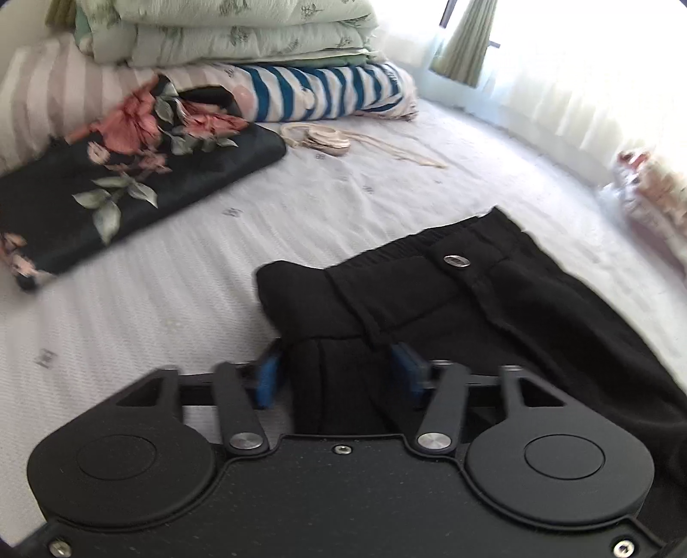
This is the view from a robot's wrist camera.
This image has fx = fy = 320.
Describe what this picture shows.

A black gripper is at the bottom of the view over a black garment on a light patterned sheet, with a folded floral cloth, striped bedding and a stack of pale green quilts behind it, and bright sheer curtains at the upper right.

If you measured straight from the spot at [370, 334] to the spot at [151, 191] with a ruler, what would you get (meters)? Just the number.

0.185

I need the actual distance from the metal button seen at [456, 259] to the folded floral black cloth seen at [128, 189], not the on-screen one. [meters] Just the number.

0.256

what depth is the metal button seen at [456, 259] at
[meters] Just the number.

0.235

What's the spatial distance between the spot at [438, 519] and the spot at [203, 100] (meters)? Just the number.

0.394

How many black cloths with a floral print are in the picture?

There is one black cloth with a floral print.

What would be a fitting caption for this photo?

A black gripper reaches toward a dark garment laid out on a pale bedsheet.

